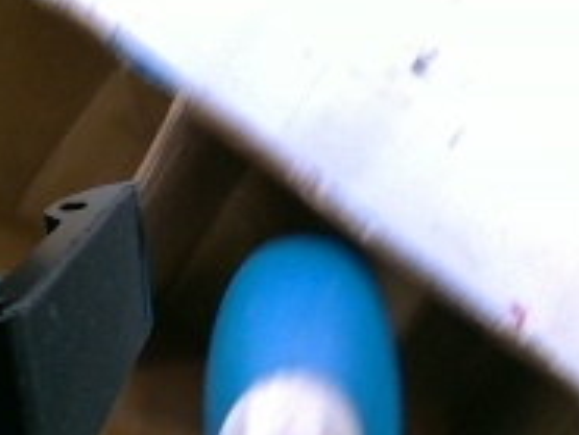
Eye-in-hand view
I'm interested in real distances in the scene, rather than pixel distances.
[request] Please give distance of point (101, 173) from point (161, 107).
[reply] Looks like 4.6 centimeters.
[request] How distant is point (533, 95) from point (204, 317)?
[reply] Roughly 20.3 centimeters.
[request] What's the depth of point (533, 95) in this frame?
[reply] It's about 33.9 centimeters away.
[request] distance from point (233, 189) to point (133, 14)?
[reply] 10.9 centimeters
[request] How far is point (101, 173) from me, looking through this camera?
[reply] It's about 36.2 centimeters away.
[request] Work out how far point (342, 10) is from the camera's viewpoint.
[reply] It's roughly 35.1 centimeters from the lens.
